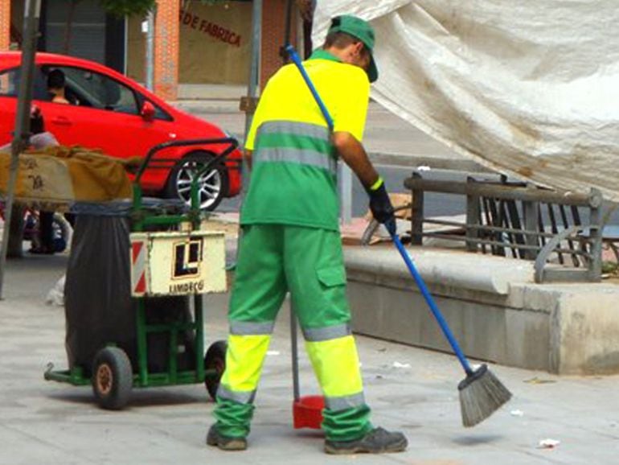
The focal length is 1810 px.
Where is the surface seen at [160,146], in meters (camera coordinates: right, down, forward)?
(-0.72, -0.42, 8.82)

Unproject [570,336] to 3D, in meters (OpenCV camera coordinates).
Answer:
(1.41, 0.56, 9.79)

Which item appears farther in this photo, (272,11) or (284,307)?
(272,11)

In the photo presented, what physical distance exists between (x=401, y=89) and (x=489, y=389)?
349cm

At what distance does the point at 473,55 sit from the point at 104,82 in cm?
914

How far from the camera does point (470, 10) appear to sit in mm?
10953

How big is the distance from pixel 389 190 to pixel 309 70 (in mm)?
15402

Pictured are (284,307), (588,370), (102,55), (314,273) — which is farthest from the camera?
(102,55)

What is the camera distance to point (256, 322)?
7.82 m

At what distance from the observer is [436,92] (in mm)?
11070

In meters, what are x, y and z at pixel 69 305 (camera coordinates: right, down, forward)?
(-1.19, 0.36, 8.96)

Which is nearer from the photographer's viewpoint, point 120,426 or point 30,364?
point 120,426

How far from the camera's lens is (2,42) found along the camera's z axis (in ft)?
146

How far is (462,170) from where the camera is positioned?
19.3 m

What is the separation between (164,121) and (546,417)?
11.6m

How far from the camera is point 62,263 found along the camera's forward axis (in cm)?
1508

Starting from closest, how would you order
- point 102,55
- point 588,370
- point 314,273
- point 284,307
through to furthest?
point 314,273, point 588,370, point 284,307, point 102,55

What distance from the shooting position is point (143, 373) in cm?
873

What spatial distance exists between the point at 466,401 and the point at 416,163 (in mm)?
13126

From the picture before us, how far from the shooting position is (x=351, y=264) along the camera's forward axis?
446 inches

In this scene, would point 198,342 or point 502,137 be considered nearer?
point 198,342

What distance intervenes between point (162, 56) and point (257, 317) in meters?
38.2

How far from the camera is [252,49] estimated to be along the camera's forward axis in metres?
13.4
